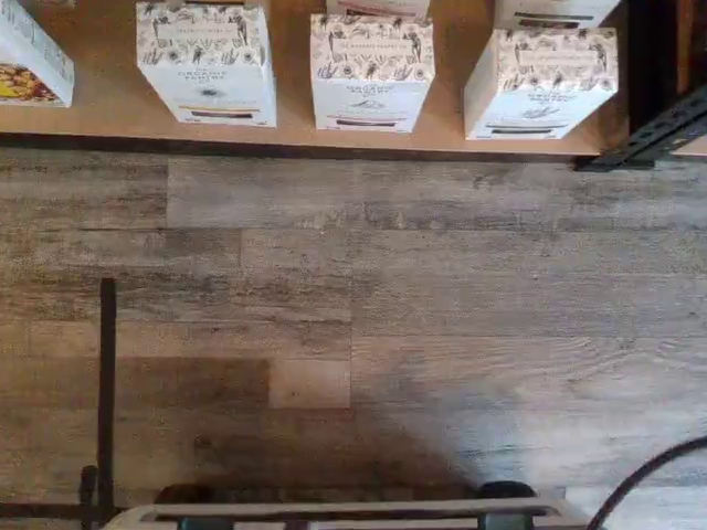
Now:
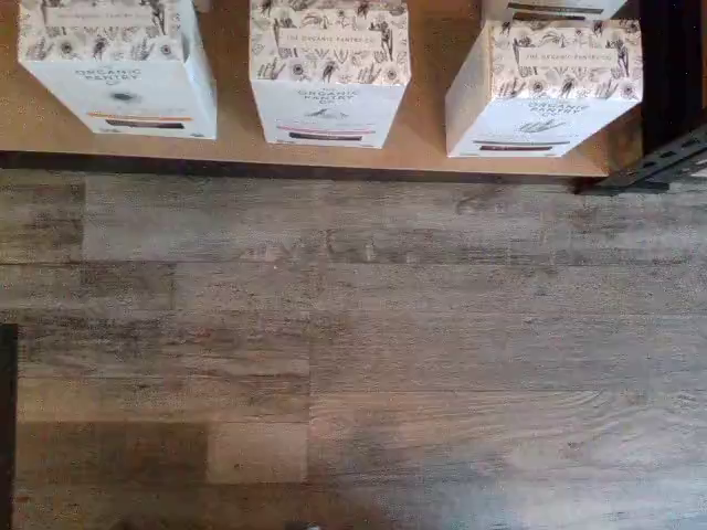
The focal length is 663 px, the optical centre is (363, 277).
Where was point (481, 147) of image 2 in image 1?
[492, 131]
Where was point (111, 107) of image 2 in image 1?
[198, 101]
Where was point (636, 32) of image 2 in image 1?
[613, 37]
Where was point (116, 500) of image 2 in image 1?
[196, 420]
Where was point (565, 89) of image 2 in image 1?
[556, 83]
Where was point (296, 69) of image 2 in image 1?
[346, 70]
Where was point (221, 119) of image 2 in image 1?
[280, 110]
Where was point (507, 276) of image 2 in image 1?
[517, 240]
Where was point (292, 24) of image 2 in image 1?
[343, 35]
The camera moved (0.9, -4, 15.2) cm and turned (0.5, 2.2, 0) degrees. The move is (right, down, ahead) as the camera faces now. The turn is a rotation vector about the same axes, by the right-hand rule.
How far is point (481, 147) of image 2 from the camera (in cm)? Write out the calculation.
In image 1: (492, 131)
Lens distortion: small
With the camera's turn undone = (492, 131) rotated by (-0.5, -2.2, 0) degrees = (466, 138)
Shift in x = 466 - 481 = -15 px
Pixels from centre = 466 - 363 = 103 px
Depth = (focal length * move right - pixels from centre * move ahead) / shift = (663 * 0.9 - 103 * 15.2) / (-15) = (596.7 - 1565.6) / (-15) = -968.9 / (-15) = 64.6 cm
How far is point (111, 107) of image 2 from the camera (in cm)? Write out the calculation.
In image 1: (198, 101)
Lens distortion: small
With the camera's turn undone = (198, 101) rotated by (-0.5, -2.2, 0) degrees = (171, 105)
Shift in x = 171 - 111 = 60 px
Pixels from centre = 171 - 363 = -192 px
Depth = (focal length * move right - pixels from centre * move ahead) / shift = (663 * 0.9 - (-192) * 15.2) / 60 = (596.7 - (-2918.4)) / 60 = 3515.1 / 60 = 58.6 cm
